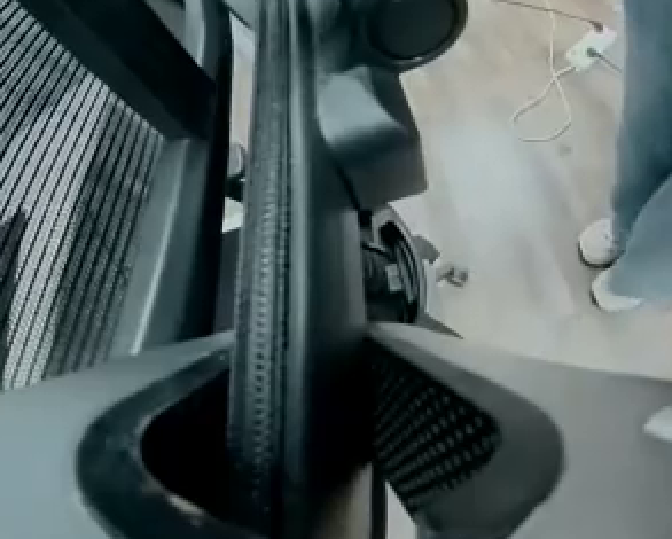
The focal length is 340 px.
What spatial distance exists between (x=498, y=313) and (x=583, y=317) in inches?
8.82

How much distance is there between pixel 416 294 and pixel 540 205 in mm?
758

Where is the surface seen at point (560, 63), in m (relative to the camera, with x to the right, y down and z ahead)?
(0.817, -0.659, 0.967)

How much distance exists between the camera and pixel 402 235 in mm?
409

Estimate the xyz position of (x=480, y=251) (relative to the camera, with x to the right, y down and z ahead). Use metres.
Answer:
(0.417, -0.040, 0.992)

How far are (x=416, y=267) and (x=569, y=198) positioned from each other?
785 millimetres

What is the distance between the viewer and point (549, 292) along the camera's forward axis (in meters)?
0.90

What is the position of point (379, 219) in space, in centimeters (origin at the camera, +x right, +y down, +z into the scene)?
(5.1, -5.7, 39.8)

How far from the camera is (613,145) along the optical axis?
0.87m

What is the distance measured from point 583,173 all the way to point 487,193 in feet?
0.97

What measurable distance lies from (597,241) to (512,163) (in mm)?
339

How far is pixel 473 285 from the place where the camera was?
0.98 m

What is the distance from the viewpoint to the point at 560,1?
0.99 meters

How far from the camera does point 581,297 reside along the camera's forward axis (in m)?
0.86

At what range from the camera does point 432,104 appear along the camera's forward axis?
3.776ft

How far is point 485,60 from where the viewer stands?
1090 mm

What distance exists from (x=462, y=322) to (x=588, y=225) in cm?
44.2

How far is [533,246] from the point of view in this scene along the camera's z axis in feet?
3.08
